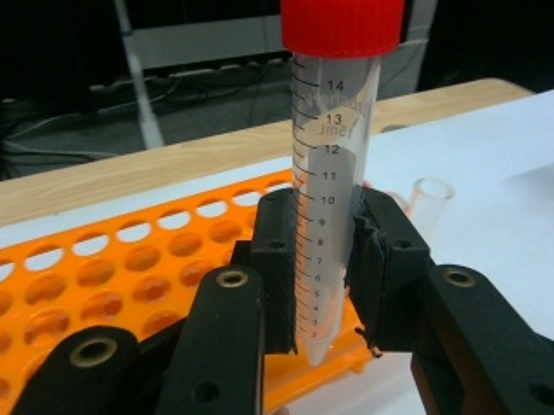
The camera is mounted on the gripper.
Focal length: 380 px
Prompt: Give me the range from the camera to point [6, 398]. Round it.
Response: 14 centimeters

Prompt: Say the depth of point [475, 255]. Round it.
Response: 26 centimeters

Prompt: Which is farther out, point [177, 147] or the orange rack at [51, 286]?
Response: Point [177, 147]

